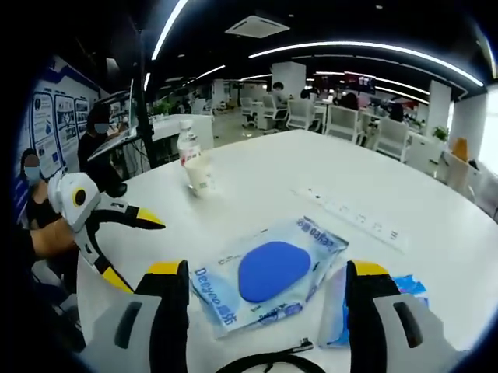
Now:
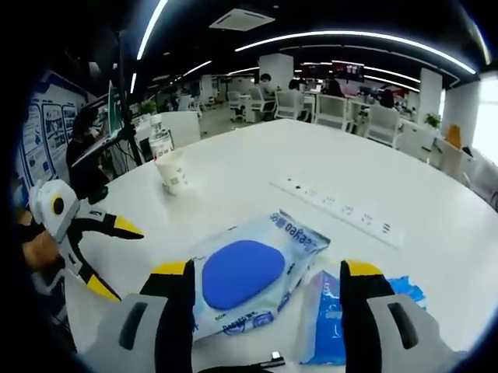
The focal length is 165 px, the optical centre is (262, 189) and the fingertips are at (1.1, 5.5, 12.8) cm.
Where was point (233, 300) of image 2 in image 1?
[267, 293]
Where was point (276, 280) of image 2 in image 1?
[304, 276]
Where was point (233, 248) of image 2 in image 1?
[266, 248]
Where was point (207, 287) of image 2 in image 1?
[243, 282]
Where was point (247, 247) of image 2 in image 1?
[277, 247]
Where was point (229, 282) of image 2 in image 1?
[263, 278]
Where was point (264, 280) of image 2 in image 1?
[292, 276]
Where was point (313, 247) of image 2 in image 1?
[335, 249]
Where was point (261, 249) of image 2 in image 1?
[290, 249]
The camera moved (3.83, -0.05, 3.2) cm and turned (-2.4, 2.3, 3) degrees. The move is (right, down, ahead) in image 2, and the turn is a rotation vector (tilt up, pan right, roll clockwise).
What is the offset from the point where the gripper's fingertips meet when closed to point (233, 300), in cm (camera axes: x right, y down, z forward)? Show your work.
Match in image 1: (267, 293)
Lens distortion: too large to triangulate
Depth by eye ~ 15.2 cm
Right of the camera ~ -3.2 cm
Down from the camera ~ 12.5 cm
From the fingertips = (right, down, depth) - fingertips = (-3.2, 12.5, 15.2) - (1.1, 5.5, 12.8) = (-4.3, 7.0, 2.4) cm
Between the fingers? no
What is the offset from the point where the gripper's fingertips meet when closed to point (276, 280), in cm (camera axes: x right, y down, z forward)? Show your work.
Match in image 1: (304, 276)
Lens distortion: too large to triangulate
Depth by eye ~ 17.3 cm
Right of the camera ~ 1.7 cm
Down from the camera ~ 10.9 cm
From the fingertips = (right, down, depth) - fingertips = (1.7, 10.9, 17.3) - (1.1, 5.5, 12.8) = (0.6, 5.4, 4.5) cm
Between the fingers? no
